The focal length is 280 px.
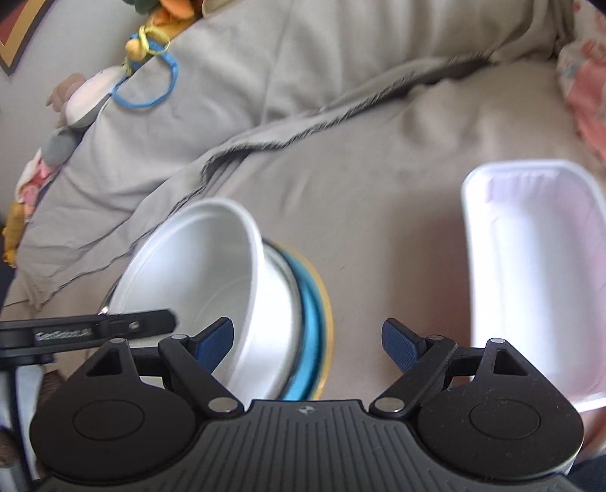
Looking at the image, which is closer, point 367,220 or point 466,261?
point 466,261

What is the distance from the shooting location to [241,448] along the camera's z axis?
0.041 m

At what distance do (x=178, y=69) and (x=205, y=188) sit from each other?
24.0 centimetres

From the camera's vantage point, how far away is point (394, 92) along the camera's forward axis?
34.4 centimetres

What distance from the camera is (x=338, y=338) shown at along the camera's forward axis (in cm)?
20.1

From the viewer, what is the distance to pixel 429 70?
0.318m

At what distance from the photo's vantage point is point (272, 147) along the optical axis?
0.426 m

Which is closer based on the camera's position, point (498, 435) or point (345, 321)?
point (498, 435)

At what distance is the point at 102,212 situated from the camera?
0.638 m

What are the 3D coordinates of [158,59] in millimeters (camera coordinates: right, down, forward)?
(-279, -370, 377)

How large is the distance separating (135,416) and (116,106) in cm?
64.7

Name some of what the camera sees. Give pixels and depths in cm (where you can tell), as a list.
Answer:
- white rectangular tray (530, 273): 15.1 cm
- blue ring (148, 83)
- white bowl (212, 273)

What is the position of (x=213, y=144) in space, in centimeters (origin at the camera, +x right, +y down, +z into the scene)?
(-18.7, -22.2, 50.9)

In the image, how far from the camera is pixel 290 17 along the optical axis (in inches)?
13.10

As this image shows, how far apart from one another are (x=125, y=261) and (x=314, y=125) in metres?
0.480

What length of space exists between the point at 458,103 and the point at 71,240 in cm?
109.6

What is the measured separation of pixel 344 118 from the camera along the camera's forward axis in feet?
1.242

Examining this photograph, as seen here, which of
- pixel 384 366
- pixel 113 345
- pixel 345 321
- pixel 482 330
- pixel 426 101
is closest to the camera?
pixel 113 345
